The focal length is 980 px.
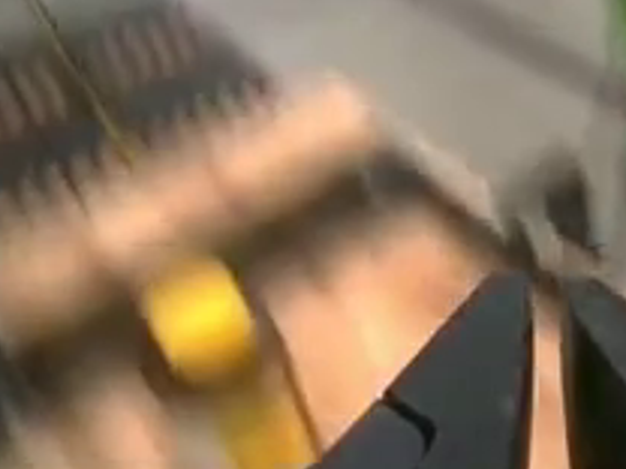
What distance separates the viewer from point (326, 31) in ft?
7.888

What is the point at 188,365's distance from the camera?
458mm

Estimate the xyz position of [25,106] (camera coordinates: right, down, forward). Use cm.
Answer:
(-53.7, -24.8, 194.4)

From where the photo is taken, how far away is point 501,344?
3.35 inches

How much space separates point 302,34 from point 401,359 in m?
1.895

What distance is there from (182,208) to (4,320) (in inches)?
5.69

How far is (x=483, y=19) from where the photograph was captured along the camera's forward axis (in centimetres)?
230.3

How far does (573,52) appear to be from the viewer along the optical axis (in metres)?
2.117

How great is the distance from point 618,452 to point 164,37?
217.0 centimetres

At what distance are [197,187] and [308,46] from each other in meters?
1.637

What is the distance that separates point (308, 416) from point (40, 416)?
0.565 feet

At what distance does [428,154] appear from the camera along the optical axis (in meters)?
0.732

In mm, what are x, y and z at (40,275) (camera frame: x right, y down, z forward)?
(-191, 27, 742)

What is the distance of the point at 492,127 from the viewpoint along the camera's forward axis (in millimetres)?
1983

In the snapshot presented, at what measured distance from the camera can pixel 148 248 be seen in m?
0.739

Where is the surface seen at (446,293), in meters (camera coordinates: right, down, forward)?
(0.089, 0.038, 0.640)

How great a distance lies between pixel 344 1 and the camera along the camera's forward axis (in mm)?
2489
